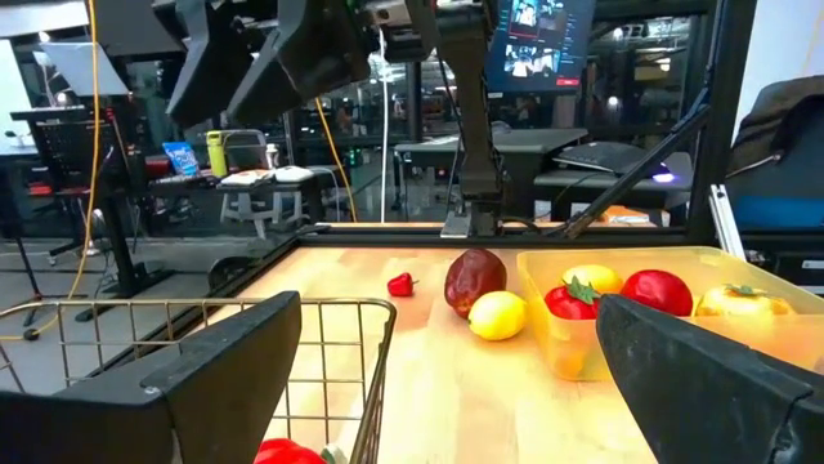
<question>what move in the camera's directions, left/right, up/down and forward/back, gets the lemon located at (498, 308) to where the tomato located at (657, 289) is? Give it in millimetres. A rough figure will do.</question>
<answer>right 152, up 25, back 35</answer>
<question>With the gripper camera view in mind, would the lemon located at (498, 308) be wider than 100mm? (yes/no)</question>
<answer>No.</answer>
